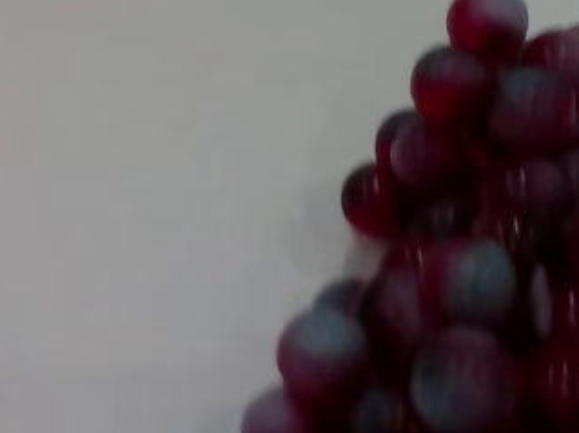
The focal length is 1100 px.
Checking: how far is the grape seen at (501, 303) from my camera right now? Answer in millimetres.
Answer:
227 mm
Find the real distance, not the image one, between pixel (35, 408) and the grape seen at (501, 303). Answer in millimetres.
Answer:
111 mm
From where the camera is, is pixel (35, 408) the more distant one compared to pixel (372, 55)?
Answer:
No
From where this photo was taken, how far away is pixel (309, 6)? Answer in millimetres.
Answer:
397 mm
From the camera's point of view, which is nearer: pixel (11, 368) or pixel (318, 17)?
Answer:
Pixel (11, 368)
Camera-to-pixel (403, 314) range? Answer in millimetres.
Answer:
238 mm
